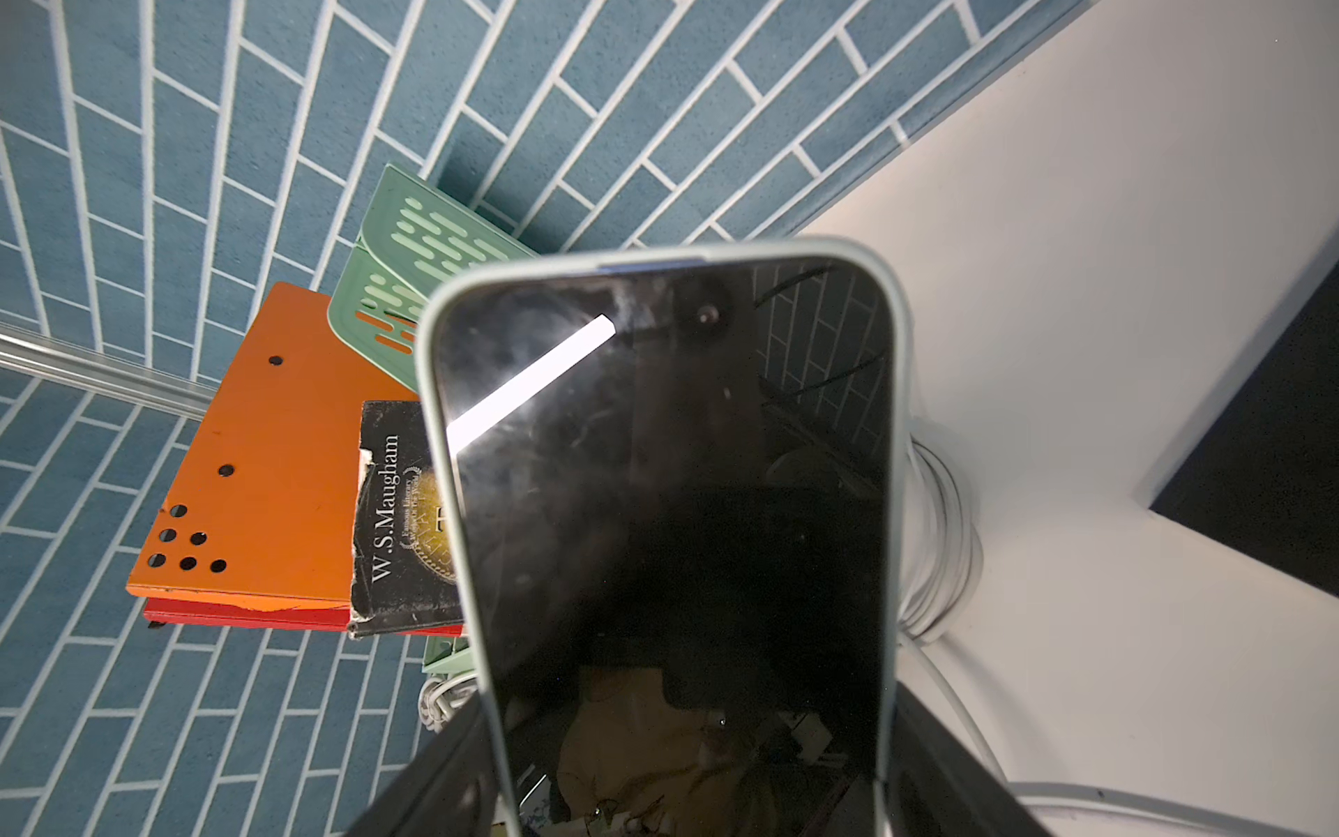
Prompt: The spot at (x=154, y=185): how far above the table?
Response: around 0.414 m

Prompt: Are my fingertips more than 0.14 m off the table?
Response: yes

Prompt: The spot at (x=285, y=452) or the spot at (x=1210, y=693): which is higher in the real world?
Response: the spot at (x=285, y=452)

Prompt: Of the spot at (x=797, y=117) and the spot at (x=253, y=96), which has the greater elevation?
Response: the spot at (x=253, y=96)

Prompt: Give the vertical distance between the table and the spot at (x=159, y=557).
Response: around 0.302 m

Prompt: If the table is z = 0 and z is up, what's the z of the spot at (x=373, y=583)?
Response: around 0.196 m

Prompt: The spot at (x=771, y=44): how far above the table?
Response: around 0.121 m

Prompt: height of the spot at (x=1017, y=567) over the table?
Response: around 0.000 m

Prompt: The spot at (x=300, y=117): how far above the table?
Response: around 0.339 m

